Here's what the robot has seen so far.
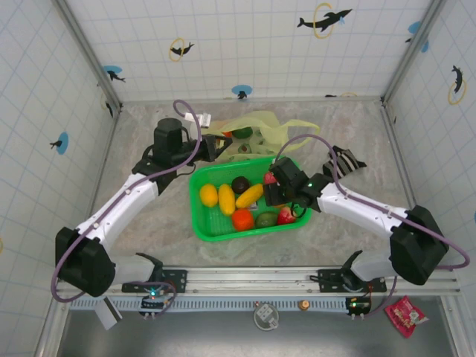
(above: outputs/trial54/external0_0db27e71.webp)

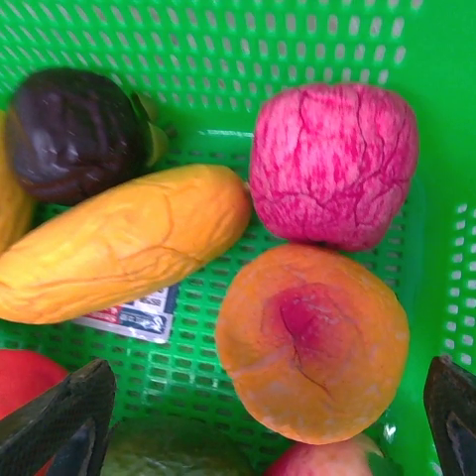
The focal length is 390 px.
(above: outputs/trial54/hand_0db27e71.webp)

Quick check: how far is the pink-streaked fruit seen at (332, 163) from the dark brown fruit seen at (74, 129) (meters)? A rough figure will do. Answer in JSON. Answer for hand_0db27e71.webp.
{"value_m": 0.10}
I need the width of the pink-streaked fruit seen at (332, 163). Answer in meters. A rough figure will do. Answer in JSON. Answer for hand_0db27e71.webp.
{"value_m": 0.06}
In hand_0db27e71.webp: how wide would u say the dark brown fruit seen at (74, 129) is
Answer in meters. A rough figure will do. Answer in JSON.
{"value_m": 0.06}
